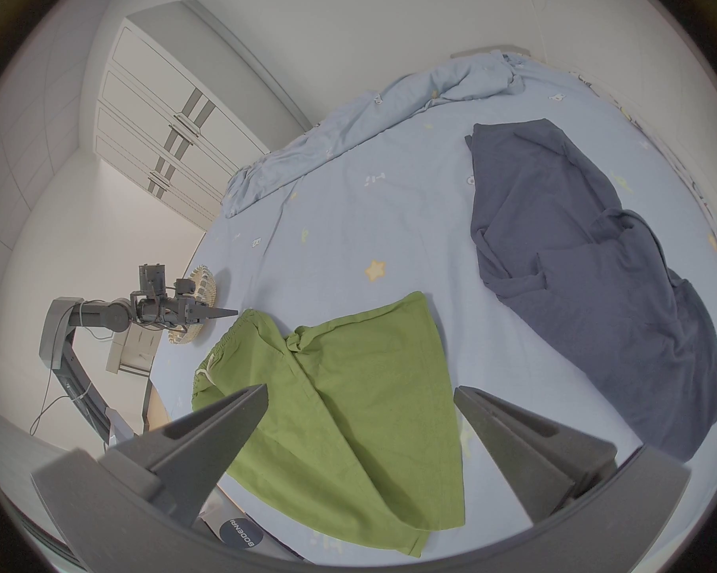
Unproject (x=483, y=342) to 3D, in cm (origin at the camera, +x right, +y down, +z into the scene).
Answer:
(13.0, 5.8, 19.0)

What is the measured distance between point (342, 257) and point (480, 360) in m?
0.262

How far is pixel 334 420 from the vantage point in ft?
0.727

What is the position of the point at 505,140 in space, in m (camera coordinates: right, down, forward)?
(0.274, -0.275, 0.282)

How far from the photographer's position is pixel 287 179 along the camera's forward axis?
0.692 meters

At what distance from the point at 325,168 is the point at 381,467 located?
2.306 feet

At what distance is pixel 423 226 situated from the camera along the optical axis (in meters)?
0.296

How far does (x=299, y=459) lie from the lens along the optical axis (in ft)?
0.693

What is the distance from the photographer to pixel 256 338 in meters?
0.341

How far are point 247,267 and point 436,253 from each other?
0.498 m

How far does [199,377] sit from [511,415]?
51.1 centimetres

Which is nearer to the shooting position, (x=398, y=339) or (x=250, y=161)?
(x=398, y=339)

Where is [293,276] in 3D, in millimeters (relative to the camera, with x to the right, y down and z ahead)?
(-131, -20, 401)

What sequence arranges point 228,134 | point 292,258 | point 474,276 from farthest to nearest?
point 228,134, point 292,258, point 474,276

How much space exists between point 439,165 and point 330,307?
0.329m

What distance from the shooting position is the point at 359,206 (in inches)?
15.59

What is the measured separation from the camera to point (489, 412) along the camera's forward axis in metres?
0.062

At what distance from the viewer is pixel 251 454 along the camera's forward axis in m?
0.230

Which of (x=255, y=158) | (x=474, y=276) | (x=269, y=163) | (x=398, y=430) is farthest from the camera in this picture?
(x=255, y=158)

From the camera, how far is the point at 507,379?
162mm

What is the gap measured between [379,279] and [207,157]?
170.4 cm

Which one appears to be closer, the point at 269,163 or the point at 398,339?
the point at 398,339

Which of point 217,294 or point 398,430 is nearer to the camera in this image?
point 398,430
